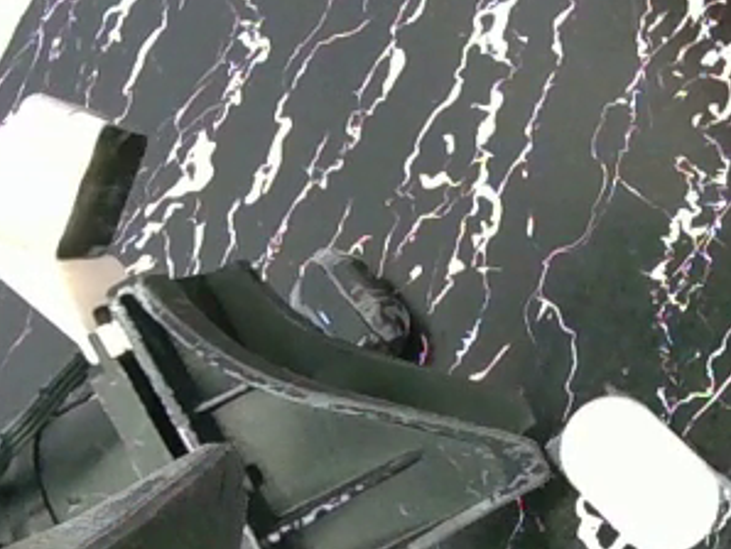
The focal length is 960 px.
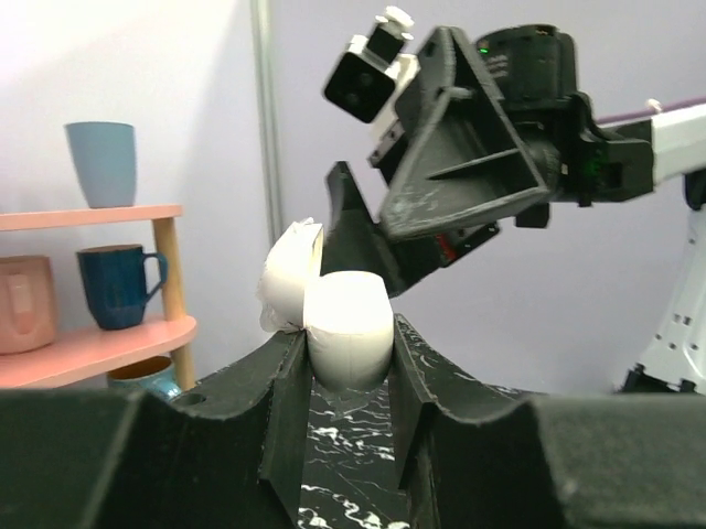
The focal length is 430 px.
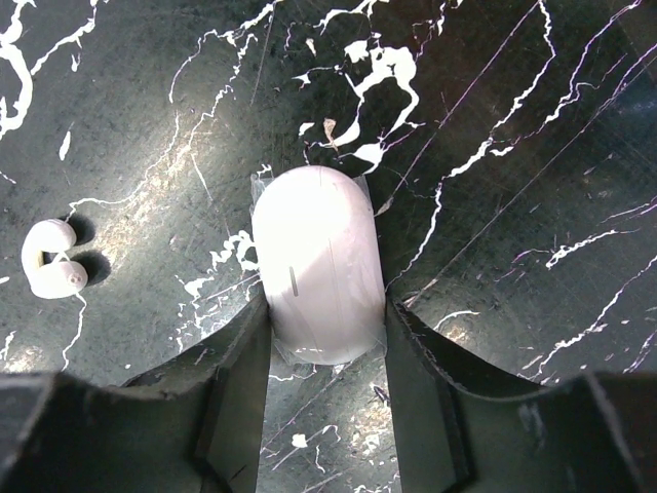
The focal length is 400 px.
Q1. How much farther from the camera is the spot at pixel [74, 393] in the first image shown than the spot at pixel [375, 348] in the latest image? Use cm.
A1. 14.7cm

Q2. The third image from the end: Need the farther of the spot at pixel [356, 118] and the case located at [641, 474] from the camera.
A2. the spot at pixel [356, 118]

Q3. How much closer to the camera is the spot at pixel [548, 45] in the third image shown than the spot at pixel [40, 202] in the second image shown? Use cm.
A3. 49.1cm

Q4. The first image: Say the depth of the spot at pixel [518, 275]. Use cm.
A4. 42.1cm

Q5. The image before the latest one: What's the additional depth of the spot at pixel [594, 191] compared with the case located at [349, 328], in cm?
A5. 19.6cm

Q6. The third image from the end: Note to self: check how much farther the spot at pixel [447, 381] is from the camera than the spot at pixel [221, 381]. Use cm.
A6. 7.7cm

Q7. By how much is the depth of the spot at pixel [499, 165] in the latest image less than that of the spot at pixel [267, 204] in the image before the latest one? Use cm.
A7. 90.2cm

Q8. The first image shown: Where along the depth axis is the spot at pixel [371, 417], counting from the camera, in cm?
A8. 25.8cm

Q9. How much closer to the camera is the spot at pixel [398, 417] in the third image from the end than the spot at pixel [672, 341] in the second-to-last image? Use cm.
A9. 18.0cm

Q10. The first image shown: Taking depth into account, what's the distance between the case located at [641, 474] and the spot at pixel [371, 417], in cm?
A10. 12.9cm

